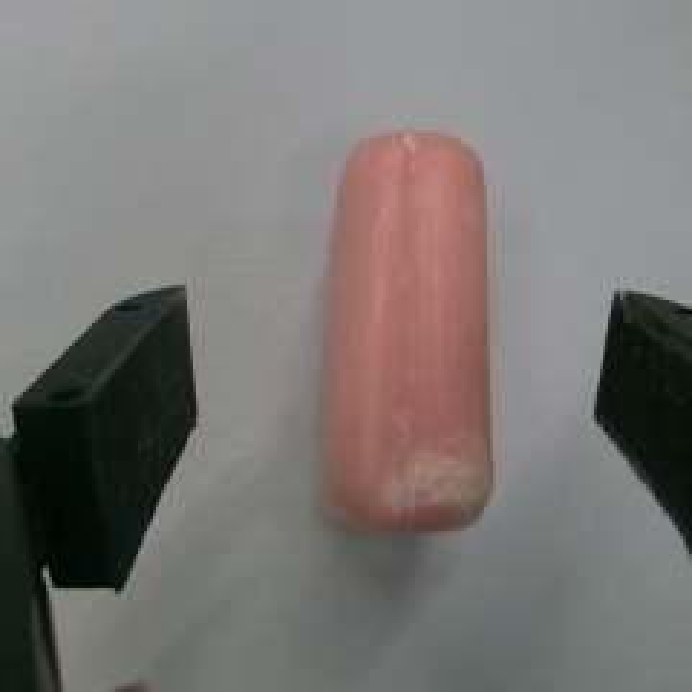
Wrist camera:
Q1. how long is the pink sausage located at (405, 416)
(in centimeters)
A1. 7.6 cm

Q2. Not the length, the width: how wide is the pink sausage located at (405, 416)? (in centimeters)
A2. 3.0 cm

